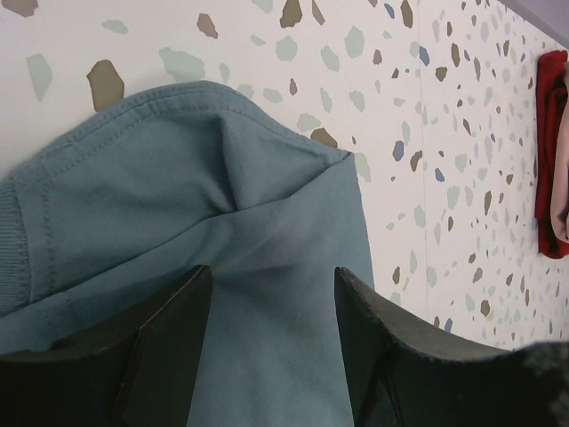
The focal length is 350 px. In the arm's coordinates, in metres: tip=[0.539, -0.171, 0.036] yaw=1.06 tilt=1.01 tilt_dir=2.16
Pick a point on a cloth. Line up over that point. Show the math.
Cloth: pixel (552, 89)
Where the gripper would land: (253, 269)
Error right in the picture ≈ 0.401 m
Error up in the picture ≈ 0.178 m
Picture right, in the arm's axes = (cos(yaw), sin(yaw)) = (cos(1.06), sin(1.06)) = (0.489, 0.872)
Picture up, in the arm's axes = (-sin(yaw), cos(yaw)) = (-0.872, 0.489)
Move = error right * picture right + error up * picture up = 0.401 * (0.489, 0.872) + 0.178 * (-0.872, 0.489) = (0.041, 0.437) m
Target = tip + move = (0.539, -0.171) + (0.041, 0.437) = (0.580, 0.266) m
Length of the move = sqrt(0.041^2 + 0.437^2) = 0.439 m
Already lined up (within 0.02 m)? 0.439 >= 0.02, so no
